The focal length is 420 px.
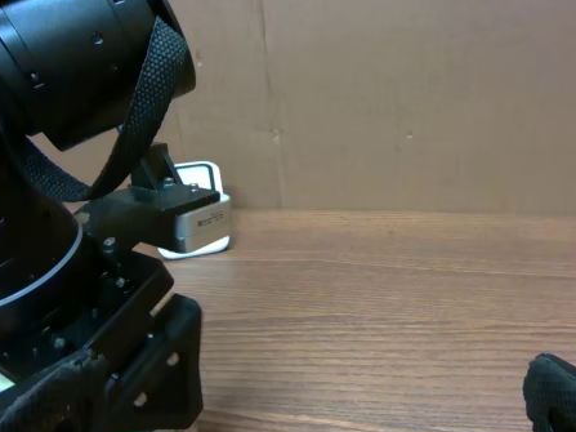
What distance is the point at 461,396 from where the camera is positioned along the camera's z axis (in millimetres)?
304

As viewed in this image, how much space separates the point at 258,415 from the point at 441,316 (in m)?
0.194

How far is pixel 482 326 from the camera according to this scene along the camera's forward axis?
37.1 centimetres

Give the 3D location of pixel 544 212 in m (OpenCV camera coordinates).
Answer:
(0.367, -0.006, 0.565)

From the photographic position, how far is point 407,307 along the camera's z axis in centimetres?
40.9

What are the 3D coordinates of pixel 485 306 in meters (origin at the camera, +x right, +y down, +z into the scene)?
(0.196, 0.090, 0.398)

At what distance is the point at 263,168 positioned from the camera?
2.130 ft

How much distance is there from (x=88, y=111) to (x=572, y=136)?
578 mm

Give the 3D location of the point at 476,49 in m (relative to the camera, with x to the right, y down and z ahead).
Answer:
(0.237, -0.210, 0.507)

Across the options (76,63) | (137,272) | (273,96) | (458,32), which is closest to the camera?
(76,63)

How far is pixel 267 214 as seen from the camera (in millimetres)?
652

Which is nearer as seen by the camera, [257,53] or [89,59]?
[89,59]

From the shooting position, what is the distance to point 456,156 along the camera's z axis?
56.6 centimetres

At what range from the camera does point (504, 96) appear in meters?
0.519

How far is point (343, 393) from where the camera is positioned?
0.320 meters

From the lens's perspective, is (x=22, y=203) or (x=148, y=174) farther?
(x=148, y=174)

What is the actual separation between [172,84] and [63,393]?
109 mm

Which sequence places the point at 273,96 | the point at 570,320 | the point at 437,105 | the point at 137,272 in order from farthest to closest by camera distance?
the point at 273,96 > the point at 437,105 > the point at 570,320 > the point at 137,272

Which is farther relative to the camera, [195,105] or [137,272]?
[195,105]

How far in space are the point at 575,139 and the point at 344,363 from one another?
1.424ft

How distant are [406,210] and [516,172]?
161 mm

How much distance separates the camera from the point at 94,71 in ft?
0.481

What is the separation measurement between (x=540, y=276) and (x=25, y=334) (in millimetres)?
459
